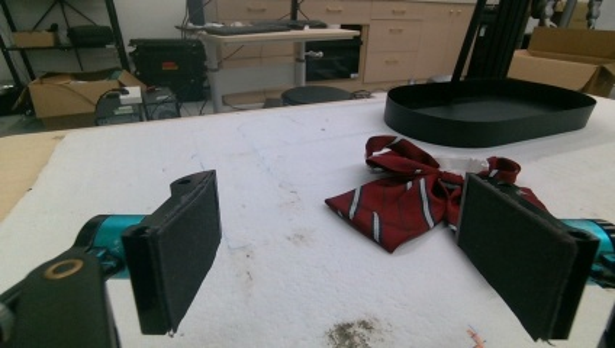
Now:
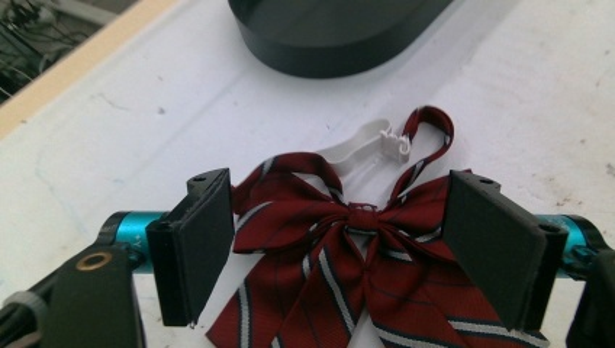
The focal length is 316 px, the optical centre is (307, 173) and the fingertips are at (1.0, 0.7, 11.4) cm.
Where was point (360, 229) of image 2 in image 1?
[449, 182]
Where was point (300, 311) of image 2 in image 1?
[396, 207]
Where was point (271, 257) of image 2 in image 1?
[384, 180]
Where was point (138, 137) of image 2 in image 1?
[305, 133]
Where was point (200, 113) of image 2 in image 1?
[347, 135]
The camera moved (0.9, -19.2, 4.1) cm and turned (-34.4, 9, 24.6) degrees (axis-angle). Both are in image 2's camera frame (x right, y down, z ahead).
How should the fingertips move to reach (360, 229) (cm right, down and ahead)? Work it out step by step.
Same point in image 1: (449, 182)
Lens distortion: small
Corrected for the turn = (449, 182) rotated by (34.4, -9, -24.6) degrees = (363, -85)
Parallax in y = -85 − 229 = -314 px
Pixels from centre = -85 − 173 = -258 px
Depth = (focal length × move down − pixels from centre × move ahead) ÷ parallax = (316 × (-19.2) − (-258) × 4.1) ÷ (-314) = (-6067.2 − (-1057.8)) ÷ (-314) = -5009.4 ÷ (-314) = 16.0 cm
Right of the camera = (x − centre x) × depth ÷ focal length = (360 − 307) × 16.0 ÷ 316 = 2.7 cm
Down from the camera = (y − centre y) × depth ÷ focal length = (229 − 173) × 16.0 ÷ 316 = 2.8 cm
Offset = (right, down, depth) − fingertips = (2.7, 2.8, 16.0) − (1.0, 0.7, 11.4) = (1.7, 2.1, 4.6) cm
Is that point where the fingertips would close? no
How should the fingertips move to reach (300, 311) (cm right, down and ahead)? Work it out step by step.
Same point in image 1: (396, 207)
Lens distortion: small
Corrected for the turn = (396, 207) rotated by (34.4, -9, -24.6) degrees = (316, -26)
Parallax in y = -26 − 311 = -337 px
Pixels from centre = -26 − 173 = -199 px
Depth = (focal length × move down − pixels from centre × move ahead) ÷ parallax = (316 × (-19.2) − (-199) × 4.1) ÷ (-337) = (-6067.2 − (-815.9)) ÷ (-337) = -5251.3 ÷ (-337) = 15.6 cm
Right of the camera = (x − centre x) × depth ÷ focal length = (300 − 307) × 15.6 ÷ 316 = -0.3 cm
Down from the camera = (y − centre y) × depth ÷ focal length = (311 − 173) × 15.6 ÷ 316 = 6.8 cm
Offset = (right, down, depth) − fingertips = (-0.3, 6.8, 15.6) − (1.0, 0.7, 11.4) = (-1.3, 6.1, 4.2) cm
Is that point where the fingertips would close? no
